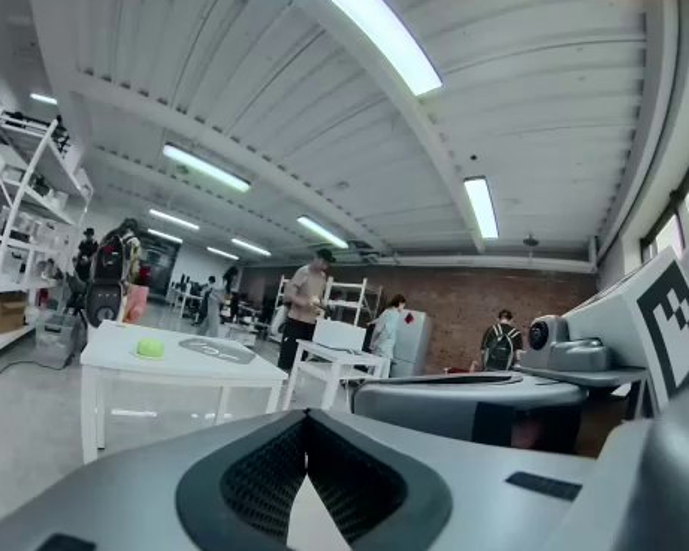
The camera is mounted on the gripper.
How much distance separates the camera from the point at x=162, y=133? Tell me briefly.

Close to 229 centimetres.

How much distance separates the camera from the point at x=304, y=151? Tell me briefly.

Close to 266 centimetres.

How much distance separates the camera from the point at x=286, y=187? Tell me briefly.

Close to 314 centimetres.

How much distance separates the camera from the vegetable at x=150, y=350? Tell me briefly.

Close to 60 centimetres.

